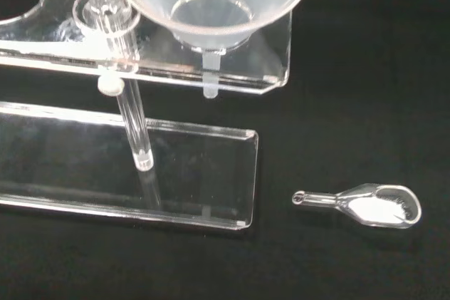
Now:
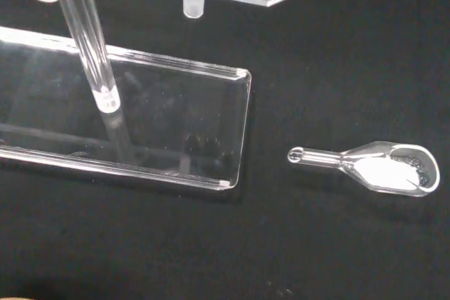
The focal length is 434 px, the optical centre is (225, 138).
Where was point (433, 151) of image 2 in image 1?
[414, 190]
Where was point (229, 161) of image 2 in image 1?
[244, 205]
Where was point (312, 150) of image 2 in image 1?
[312, 193]
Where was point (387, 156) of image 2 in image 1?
[374, 195]
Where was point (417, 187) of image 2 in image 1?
[403, 220]
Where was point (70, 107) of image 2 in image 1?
[114, 168]
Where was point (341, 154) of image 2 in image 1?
[336, 196]
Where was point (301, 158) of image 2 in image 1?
[303, 200]
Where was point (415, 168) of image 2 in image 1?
[400, 205]
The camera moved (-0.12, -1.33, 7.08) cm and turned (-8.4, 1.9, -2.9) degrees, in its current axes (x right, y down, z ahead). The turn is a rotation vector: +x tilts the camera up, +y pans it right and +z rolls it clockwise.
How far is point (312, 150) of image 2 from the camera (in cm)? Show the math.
Same point in image 1: (312, 193)
Lens distortion: small
Corrected for the turn = (312, 193) rotated by (8.4, -1.9, 2.9) degrees = (295, 133)
Parallax in x = 295 − 312 = -17 px
Pixels from centre = 295 − 225 = 70 px
Depth = (focal length × move right − pixels from centre × move ahead) ÷ parallax = (434 × (-0.12) − 70 × 7.08) ÷ (-17) = (-52.08 − 495.6) ÷ (-17) = -547.68 ÷ (-17) = 32.2 cm
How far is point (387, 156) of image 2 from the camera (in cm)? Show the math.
Same point in image 1: (374, 195)
Lens distortion: small
Corrected for the turn = (374, 195) rotated by (8.4, -1.9, 2.9) degrees = (355, 138)
Parallax in x = 355 − 387 = -32 px
Pixels from centre = 355 − 225 = 130 px
Depth = (focal length × move right − pixels from centre × move ahead) ÷ parallax = (434 × (-0.12) − 130 × 7.08) ÷ (-32) = (-52.08 − 920.4) ÷ (-32) = -972.48 ÷ (-32) = 30.4 cm
